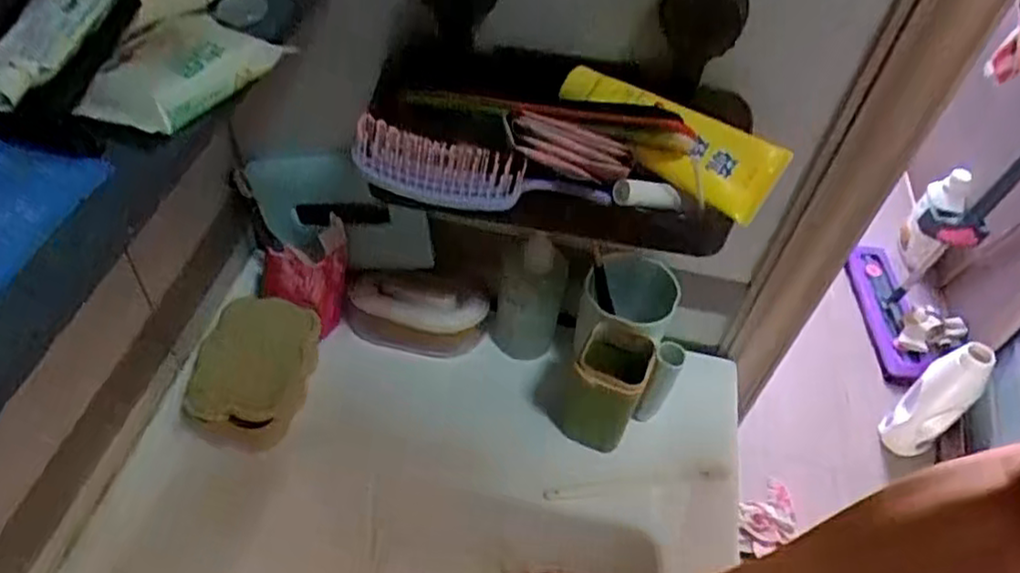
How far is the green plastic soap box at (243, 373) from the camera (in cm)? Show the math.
Edge pixels: (277, 297), (229, 441)
True size parallel to the image plane: about 13.0 cm
Size in the image = sqrt((277 - 229)^2 + (441 - 297)^2) = 152 px
Focal length: about 710 px
Depth = focal length * true size / size in the image = 710 * 13.0 / 152 = 60.7 cm
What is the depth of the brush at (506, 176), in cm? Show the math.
Edge pixels: (356, 132), (681, 210)
True size parallel to the image plane: about 21.9 cm
Size in the image = sqrt((681 - 356)^2 + (210 - 132)^2) = 334 px
Depth = focal length * true size / size in the image = 710 * 21.9 / 334 = 46.6 cm
